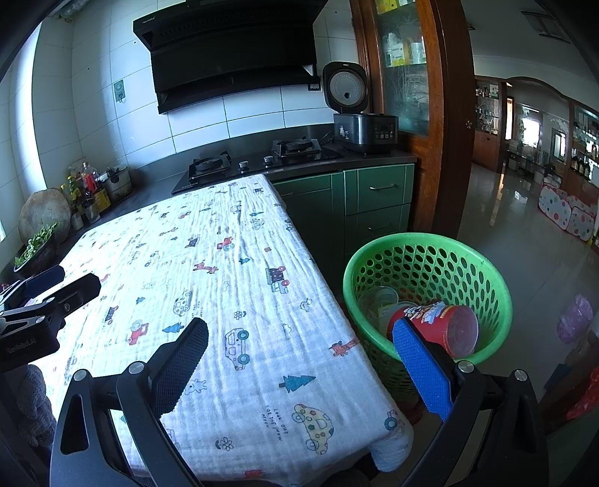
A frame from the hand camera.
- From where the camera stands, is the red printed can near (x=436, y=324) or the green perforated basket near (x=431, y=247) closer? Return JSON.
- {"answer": "red printed can"}
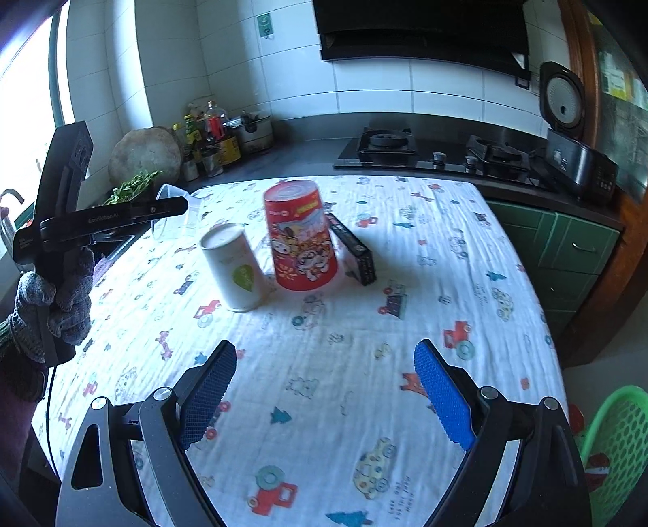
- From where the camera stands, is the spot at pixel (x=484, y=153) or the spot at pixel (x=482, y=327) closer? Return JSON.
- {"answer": "spot at pixel (x=482, y=327)"}
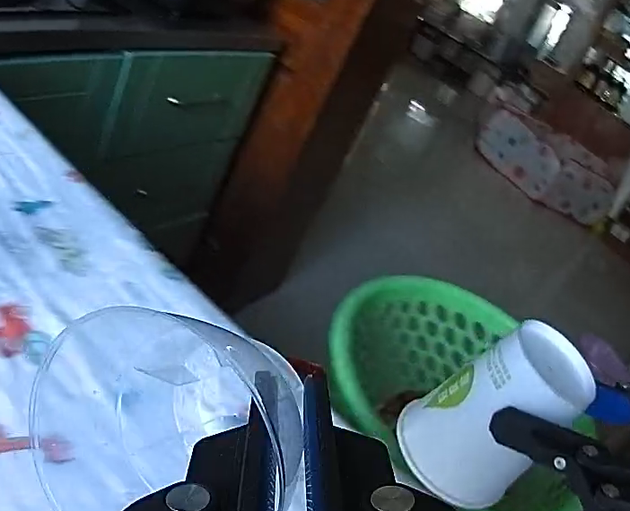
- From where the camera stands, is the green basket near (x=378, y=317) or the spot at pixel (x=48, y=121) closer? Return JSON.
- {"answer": "green basket near (x=378, y=317)"}
